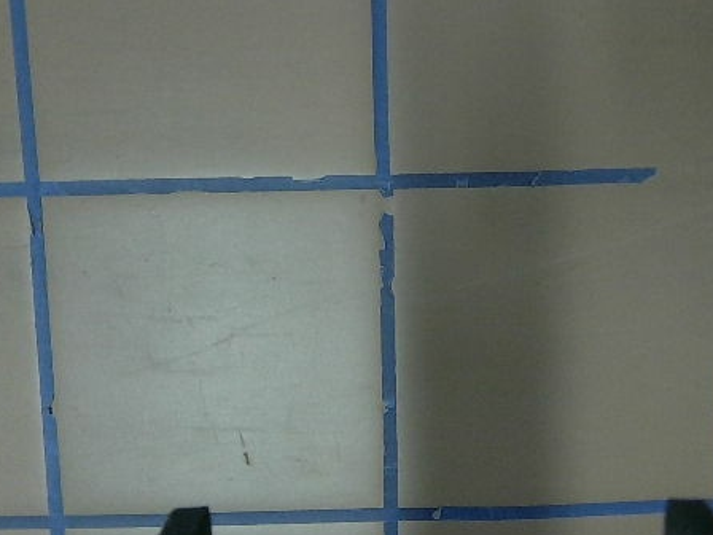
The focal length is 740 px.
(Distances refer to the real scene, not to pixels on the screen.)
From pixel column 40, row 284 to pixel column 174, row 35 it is 7.7 inches.
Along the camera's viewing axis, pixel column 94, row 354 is 20.7 inches out.
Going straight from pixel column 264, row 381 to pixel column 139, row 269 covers 4.6 inches.
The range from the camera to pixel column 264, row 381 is 20.7 inches.
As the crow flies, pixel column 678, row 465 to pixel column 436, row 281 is 8.7 inches.
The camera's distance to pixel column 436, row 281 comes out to 20.2 inches.
